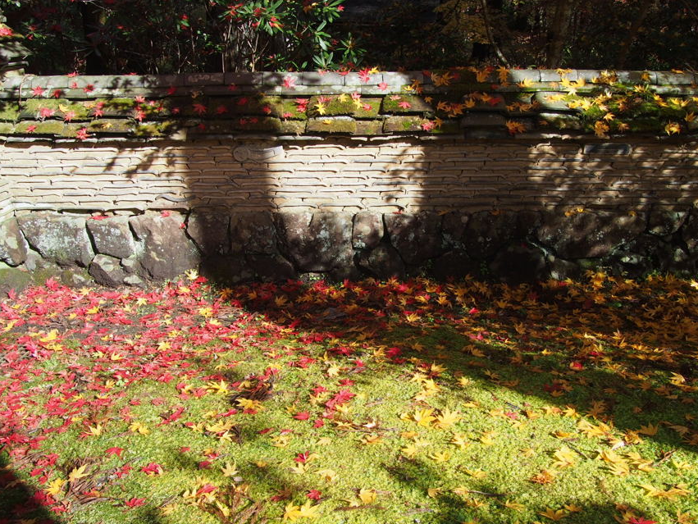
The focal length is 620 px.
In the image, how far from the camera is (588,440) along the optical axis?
12.9 feet

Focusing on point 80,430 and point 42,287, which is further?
point 42,287

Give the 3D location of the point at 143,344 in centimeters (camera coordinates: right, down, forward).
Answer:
(-179, 71, 549)

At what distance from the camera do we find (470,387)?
4.59 metres

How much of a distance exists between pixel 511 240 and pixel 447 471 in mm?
3258

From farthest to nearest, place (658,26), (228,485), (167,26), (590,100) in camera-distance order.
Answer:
1. (658,26)
2. (167,26)
3. (590,100)
4. (228,485)

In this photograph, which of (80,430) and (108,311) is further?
(108,311)

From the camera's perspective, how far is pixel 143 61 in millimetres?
9098

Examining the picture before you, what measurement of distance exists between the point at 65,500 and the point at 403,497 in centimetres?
193

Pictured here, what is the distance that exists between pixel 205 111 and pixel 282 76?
0.84m

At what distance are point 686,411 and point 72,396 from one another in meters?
4.39

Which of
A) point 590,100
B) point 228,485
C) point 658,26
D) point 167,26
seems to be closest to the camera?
point 228,485

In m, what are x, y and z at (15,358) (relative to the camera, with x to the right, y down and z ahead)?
(-2.77, 0.80, 5.26)

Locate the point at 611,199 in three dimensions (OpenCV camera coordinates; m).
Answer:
(2.70, -0.64, 6.36)

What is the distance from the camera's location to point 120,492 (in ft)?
12.0

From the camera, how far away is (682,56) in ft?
29.9

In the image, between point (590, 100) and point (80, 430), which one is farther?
point (590, 100)

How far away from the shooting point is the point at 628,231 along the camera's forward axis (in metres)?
6.33

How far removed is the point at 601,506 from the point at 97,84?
5.82 metres

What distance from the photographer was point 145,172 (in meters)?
6.42

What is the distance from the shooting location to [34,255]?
258 inches

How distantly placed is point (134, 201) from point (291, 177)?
5.46ft

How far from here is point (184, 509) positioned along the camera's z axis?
11.4ft
